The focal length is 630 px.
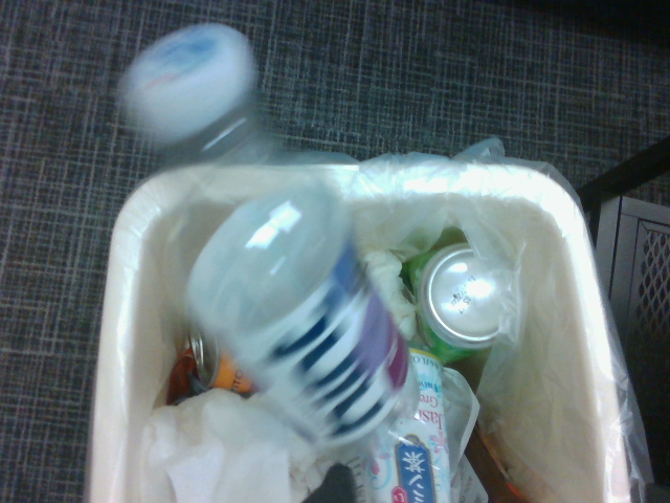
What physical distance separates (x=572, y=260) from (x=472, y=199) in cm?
5.7

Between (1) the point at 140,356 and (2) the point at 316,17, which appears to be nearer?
(1) the point at 140,356

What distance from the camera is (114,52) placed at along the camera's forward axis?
28.38 inches

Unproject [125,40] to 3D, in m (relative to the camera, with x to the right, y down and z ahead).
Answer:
(-0.239, -0.232, 0.724)

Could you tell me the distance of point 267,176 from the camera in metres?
0.315

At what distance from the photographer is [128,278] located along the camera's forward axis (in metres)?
0.297

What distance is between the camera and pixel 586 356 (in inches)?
12.28

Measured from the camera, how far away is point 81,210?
2.255 feet

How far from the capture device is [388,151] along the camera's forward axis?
2.420 ft

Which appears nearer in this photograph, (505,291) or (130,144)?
(505,291)

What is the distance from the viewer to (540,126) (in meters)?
0.764

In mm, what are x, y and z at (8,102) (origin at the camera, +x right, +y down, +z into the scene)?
(-357, -156, 699)

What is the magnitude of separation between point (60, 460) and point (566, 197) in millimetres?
561

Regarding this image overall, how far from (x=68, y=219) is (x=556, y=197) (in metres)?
0.539

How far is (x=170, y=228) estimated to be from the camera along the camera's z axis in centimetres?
31.9

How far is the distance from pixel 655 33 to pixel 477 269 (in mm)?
602

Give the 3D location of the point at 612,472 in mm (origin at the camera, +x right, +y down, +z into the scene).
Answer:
(128, 105, 296)

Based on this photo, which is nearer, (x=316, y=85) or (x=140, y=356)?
(x=140, y=356)

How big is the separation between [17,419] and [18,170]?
26.0cm

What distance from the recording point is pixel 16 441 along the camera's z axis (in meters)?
0.640

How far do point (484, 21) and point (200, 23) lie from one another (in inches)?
13.39
